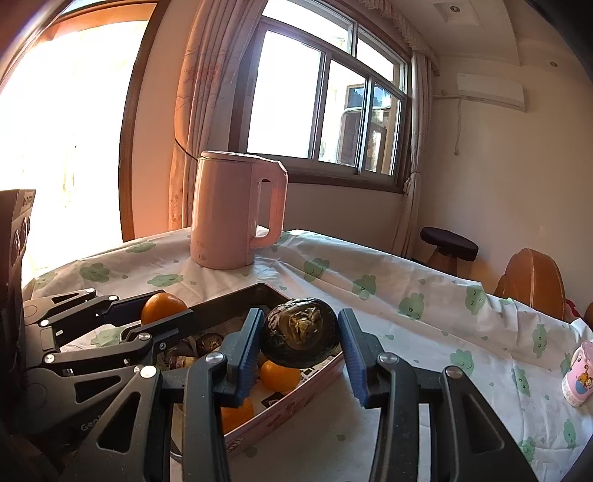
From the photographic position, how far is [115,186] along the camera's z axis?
0.752 m

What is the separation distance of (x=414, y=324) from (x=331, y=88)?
5.449 ft

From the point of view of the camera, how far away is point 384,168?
78.36 inches

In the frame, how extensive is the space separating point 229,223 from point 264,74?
1.175 m

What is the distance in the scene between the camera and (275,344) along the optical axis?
10.1 cm

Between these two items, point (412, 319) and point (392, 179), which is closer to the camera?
point (412, 319)

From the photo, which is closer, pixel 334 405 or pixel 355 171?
pixel 334 405

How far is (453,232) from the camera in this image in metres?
1.996

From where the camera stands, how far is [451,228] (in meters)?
2.006

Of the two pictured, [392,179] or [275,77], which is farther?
[392,179]

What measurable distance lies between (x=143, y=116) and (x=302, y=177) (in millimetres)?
979

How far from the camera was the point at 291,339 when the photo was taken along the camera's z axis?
3.91 inches

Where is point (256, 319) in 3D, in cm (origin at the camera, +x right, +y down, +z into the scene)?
(-2.1, 3.1, 10.7)

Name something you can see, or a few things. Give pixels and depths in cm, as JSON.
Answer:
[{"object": "orange", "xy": [163, 307], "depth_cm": 13.1}, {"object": "dark fruit", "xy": [300, 335], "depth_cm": 9.9}, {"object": "cloth", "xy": [426, 315], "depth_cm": 32.5}]

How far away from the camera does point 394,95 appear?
65.08 inches

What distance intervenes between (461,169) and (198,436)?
2.634 meters

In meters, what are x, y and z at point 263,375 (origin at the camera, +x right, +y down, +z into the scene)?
(-0.034, 0.113, 0.192)

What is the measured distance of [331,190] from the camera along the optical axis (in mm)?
1551
